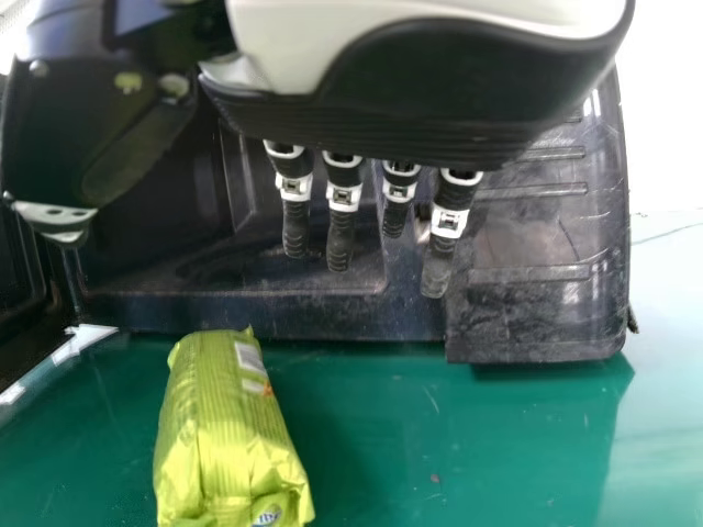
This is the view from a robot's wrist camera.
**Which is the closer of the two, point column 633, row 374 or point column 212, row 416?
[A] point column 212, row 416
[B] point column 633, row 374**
A

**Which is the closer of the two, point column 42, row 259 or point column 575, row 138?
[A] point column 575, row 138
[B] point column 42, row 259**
A

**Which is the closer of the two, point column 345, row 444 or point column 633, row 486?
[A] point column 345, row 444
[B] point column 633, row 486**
B

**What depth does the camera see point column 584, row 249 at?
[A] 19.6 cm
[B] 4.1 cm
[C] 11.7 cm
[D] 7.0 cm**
A

